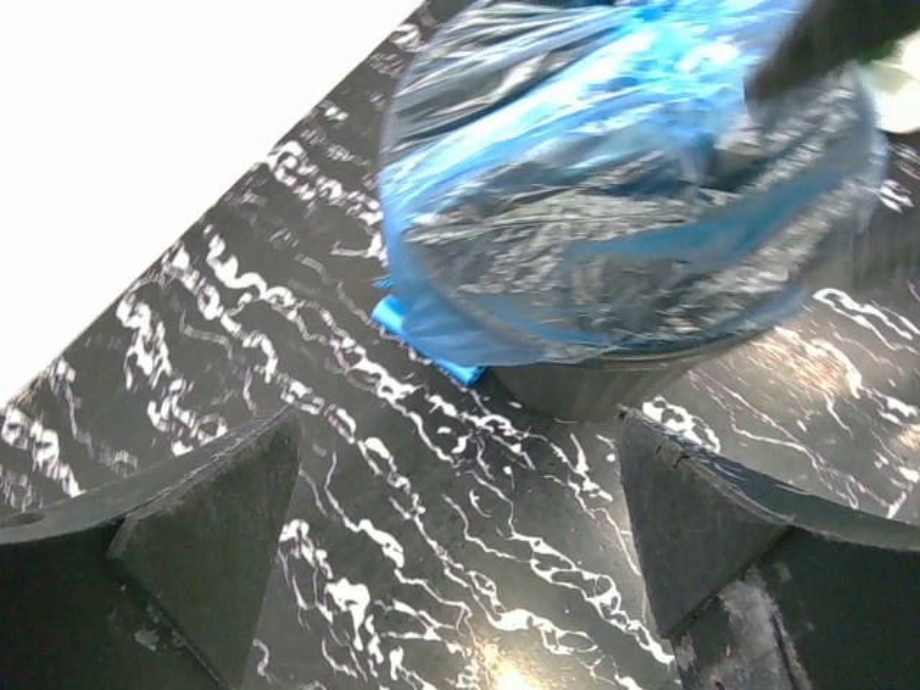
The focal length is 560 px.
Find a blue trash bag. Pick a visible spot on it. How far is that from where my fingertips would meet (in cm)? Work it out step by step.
Where the fingertips would meet: pixel (454, 423), depth: about 14.9 cm
Blue trash bag: pixel (590, 197), depth: about 27.0 cm
Forward = object depth - fingertip depth = 27.0 - 14.9 = 12.1 cm
Right of the fingertips: about 6.4 cm
Down from the fingertips: about -9.3 cm
Distance = sqrt(forward^2 + right^2 + down^2) = sqrt(12.1^2 + 6.4^2 + (-9.3)^2) = 16.5 cm
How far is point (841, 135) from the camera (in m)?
0.26
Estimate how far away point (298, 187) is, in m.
0.62
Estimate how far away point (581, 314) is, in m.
0.26
